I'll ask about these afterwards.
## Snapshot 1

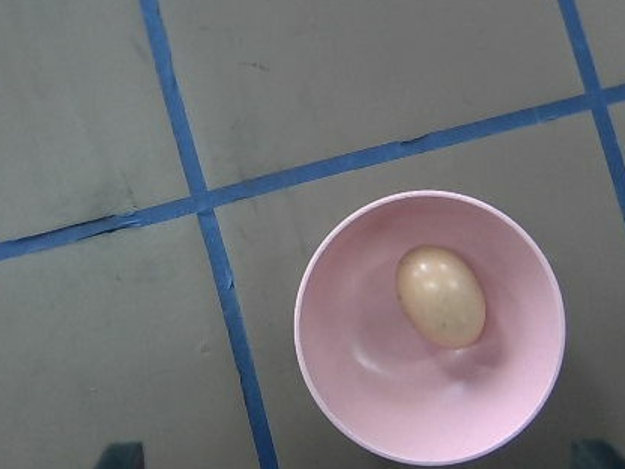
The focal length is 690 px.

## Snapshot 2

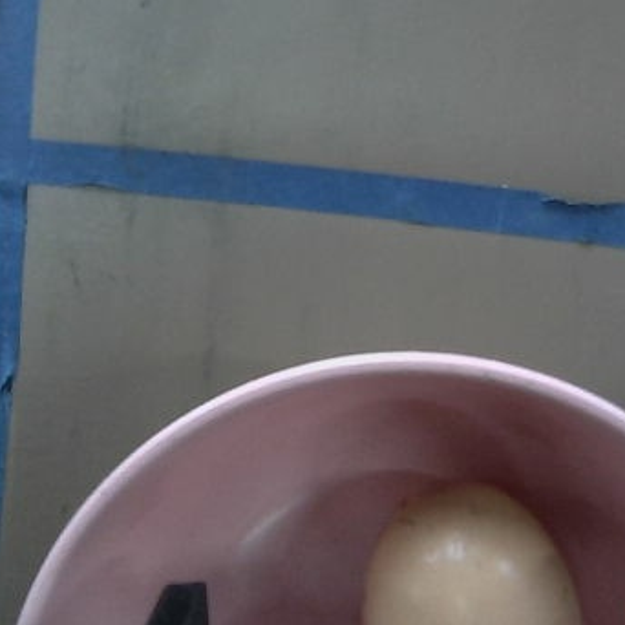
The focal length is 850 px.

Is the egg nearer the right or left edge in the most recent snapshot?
Right
